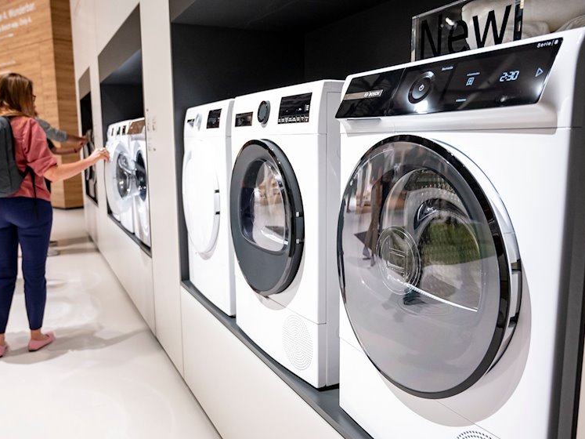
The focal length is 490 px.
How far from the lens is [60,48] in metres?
7.42

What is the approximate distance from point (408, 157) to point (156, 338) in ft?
8.06

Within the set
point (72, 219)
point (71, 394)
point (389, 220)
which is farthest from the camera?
point (72, 219)

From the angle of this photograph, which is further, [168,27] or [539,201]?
[168,27]

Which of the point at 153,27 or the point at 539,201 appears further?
the point at 153,27

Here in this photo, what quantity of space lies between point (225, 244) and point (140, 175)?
1.65 meters

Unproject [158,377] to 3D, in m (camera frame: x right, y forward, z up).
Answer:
(-0.68, 2.51, -0.81)

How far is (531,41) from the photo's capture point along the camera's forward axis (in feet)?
2.47

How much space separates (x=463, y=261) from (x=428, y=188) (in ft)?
0.52

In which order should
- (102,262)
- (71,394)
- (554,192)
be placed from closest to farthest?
(554,192)
(71,394)
(102,262)

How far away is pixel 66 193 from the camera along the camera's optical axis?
7.98 metres

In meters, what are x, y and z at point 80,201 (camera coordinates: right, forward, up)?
(-3.55, 8.21, 0.29)

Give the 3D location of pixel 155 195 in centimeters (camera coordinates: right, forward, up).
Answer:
(-76, 271, 13)

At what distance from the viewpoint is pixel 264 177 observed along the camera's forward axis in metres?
1.58

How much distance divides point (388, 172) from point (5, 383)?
7.76 ft

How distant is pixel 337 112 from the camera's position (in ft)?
3.74

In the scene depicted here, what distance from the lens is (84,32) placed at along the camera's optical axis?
489cm

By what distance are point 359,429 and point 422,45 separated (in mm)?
942

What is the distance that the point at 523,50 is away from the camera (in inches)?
29.7

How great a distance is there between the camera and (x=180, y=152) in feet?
7.52

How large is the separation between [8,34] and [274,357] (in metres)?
8.79

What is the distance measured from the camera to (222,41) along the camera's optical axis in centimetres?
234

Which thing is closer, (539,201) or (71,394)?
(539,201)
